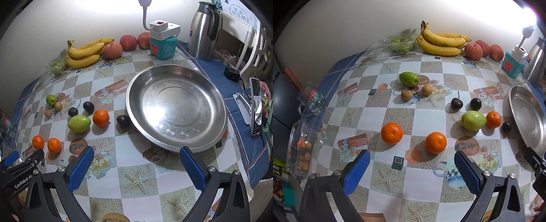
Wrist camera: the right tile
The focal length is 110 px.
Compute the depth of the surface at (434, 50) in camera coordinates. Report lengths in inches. 11.9 inches
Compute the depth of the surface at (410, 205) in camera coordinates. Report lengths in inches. 5.5 inches
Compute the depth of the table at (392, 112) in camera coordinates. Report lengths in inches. 9.2 inches
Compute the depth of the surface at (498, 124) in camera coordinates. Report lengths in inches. 6.3 inches
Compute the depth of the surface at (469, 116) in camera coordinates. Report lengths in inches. 6.6 inches
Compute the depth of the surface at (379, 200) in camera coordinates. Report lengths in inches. 5.8 inches
